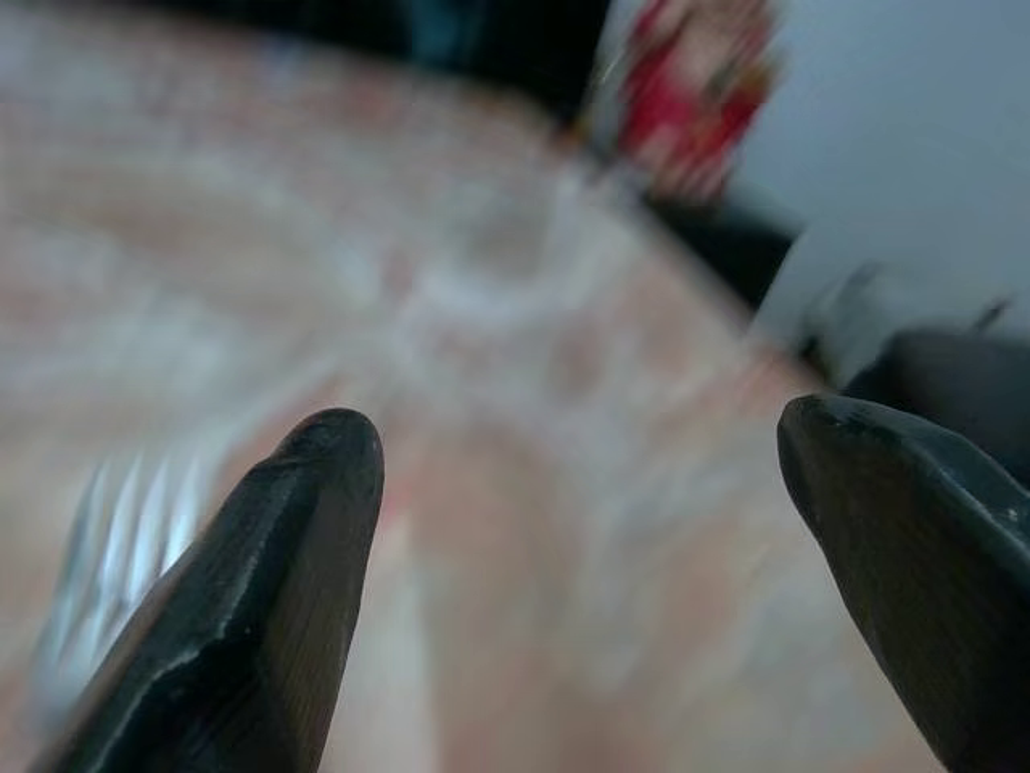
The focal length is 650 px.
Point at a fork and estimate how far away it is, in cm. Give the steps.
Location: (140, 508)
Edge pixels: (36, 653), (185, 447)
Apparent size = sqrt((185 - 36)^2 + (653 - 447)^2) = 254 px
Actual size: about 6.4 cm
Distance = focal length * actual size / apparent size = 650 * 6.4 / 254 = 16.4 cm
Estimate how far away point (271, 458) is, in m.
0.08
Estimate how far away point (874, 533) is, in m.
0.08
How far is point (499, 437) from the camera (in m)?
0.23
